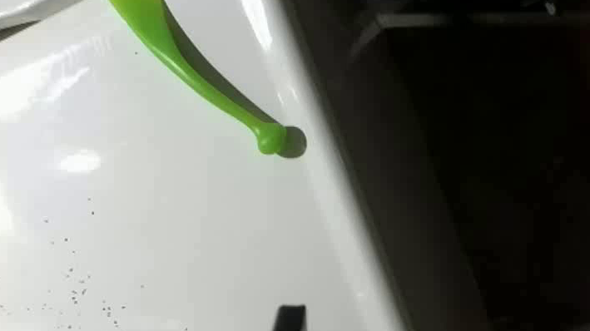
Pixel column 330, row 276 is 0.0 centimeters above the work surface.
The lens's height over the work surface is 35.2 centimeters.
